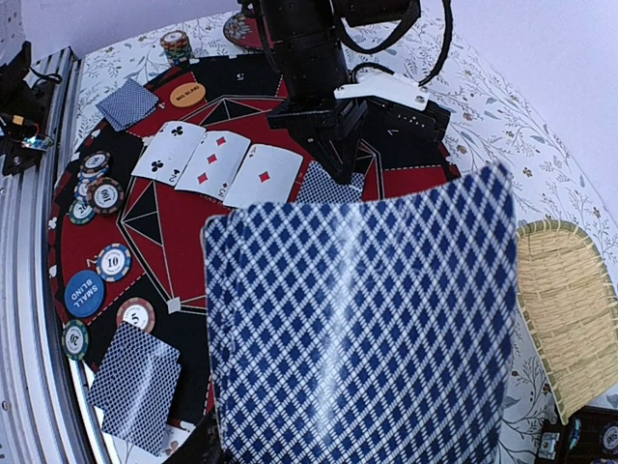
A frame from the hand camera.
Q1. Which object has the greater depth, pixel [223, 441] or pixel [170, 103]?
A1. pixel [170, 103]

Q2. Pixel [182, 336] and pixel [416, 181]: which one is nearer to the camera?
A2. pixel [182, 336]

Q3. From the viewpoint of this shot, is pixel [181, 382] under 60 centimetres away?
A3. Yes

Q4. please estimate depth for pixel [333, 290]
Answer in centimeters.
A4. 6.1

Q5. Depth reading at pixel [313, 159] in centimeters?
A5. 35.5

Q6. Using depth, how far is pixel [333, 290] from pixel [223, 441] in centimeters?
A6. 4.2

